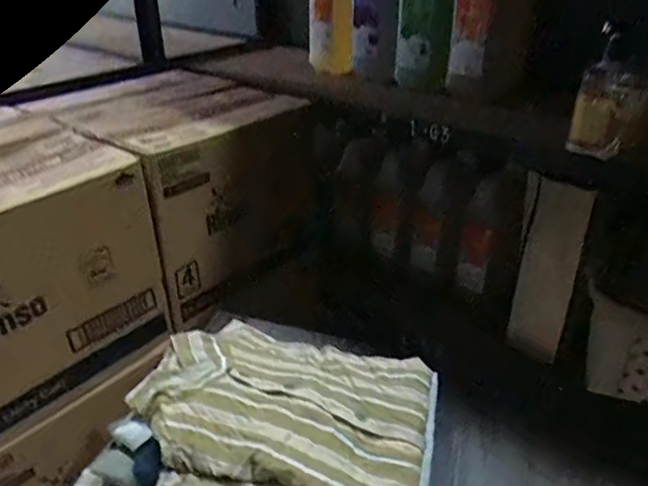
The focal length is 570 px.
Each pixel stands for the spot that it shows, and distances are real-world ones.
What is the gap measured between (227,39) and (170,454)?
137.8cm

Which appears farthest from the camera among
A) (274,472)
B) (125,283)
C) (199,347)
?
(125,283)

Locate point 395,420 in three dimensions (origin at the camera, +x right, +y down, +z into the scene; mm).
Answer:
(83, 206, 656)

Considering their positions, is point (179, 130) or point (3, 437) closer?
point (3, 437)

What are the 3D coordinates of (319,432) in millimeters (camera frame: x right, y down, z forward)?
(-6, 214, 637)

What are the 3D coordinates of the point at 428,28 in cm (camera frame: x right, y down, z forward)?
(20.6, -42.5, 111.7)

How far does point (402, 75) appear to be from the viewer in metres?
1.185

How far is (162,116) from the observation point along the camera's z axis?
1.007m

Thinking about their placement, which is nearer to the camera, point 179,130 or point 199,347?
point 199,347

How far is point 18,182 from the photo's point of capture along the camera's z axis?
31.01 inches

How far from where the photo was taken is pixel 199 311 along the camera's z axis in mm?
1055

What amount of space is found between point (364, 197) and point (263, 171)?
0.544 metres

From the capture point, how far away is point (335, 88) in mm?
1348

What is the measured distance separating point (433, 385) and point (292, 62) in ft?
3.526

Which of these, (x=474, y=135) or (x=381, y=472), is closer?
(x=381, y=472)

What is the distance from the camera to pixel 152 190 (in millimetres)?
892

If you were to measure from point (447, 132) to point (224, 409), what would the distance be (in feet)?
2.099

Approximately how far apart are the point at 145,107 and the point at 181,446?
26.63 inches

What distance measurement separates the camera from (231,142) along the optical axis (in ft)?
3.073

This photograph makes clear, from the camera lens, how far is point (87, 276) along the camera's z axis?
86.0cm

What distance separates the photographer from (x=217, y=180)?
0.958 metres

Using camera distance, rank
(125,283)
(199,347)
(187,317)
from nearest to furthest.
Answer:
1. (199,347)
2. (125,283)
3. (187,317)

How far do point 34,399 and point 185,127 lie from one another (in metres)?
0.488
